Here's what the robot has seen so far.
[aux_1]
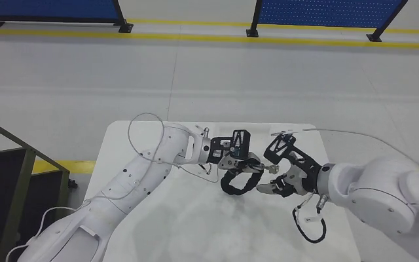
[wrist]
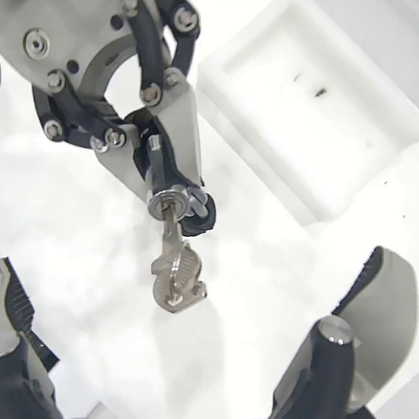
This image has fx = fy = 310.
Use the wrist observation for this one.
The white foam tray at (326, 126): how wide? Close to 0.256 meters.
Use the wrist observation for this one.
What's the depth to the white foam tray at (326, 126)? The camera is 0.401 meters from the white foam tray at (326, 126).
